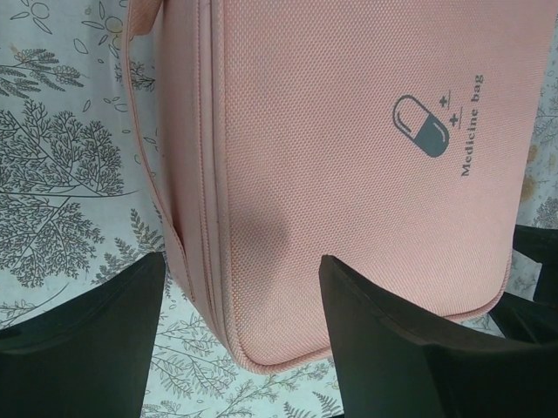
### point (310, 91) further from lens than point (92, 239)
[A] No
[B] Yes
A

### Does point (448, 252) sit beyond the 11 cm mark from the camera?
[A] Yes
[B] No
A

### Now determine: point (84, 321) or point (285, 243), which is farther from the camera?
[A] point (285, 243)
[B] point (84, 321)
A

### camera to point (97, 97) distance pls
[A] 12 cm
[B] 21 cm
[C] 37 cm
B

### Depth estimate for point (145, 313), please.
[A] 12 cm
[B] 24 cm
A

